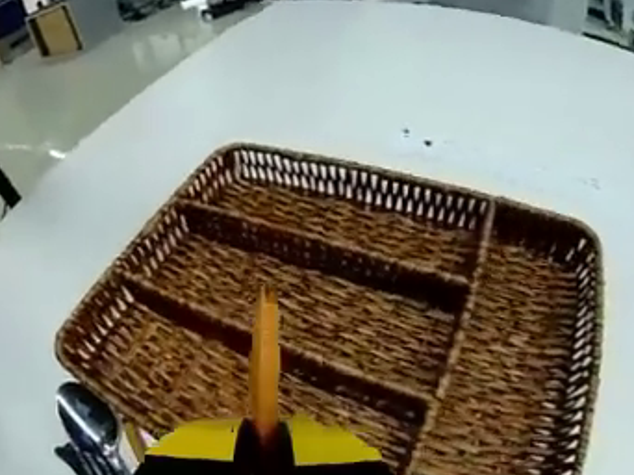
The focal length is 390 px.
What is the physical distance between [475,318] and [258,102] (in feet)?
1.372

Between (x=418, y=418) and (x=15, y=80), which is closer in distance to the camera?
(x=418, y=418)

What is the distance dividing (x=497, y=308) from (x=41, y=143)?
3143mm

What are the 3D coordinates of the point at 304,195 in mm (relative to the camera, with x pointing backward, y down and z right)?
(-377, -40, -11)

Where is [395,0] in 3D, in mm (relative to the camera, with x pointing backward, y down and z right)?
(-1154, -802, 298)

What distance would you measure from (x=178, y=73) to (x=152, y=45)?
3.482 meters

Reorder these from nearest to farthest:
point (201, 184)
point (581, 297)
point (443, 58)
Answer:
point (581, 297) → point (201, 184) → point (443, 58)

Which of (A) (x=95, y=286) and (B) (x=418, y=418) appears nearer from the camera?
(B) (x=418, y=418)

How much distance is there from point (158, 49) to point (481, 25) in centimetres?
344.1

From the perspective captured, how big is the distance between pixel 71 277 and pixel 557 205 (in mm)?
509

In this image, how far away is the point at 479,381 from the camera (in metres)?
0.241

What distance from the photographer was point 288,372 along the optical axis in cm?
25.6

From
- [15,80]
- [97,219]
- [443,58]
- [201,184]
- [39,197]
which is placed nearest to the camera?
[201,184]

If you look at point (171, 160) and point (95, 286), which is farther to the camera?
point (171, 160)

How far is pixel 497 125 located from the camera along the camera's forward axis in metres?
0.448

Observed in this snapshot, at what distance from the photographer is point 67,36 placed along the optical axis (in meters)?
3.688

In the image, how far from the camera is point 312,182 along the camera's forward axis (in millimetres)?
369

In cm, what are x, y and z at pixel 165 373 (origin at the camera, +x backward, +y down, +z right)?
(-26.7, 10.3, -11.1)

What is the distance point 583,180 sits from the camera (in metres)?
0.370

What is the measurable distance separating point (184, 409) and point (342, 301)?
141mm

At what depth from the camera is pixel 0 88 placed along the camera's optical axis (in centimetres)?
369.2

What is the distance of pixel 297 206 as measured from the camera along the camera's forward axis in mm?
368

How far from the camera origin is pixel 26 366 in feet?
0.918
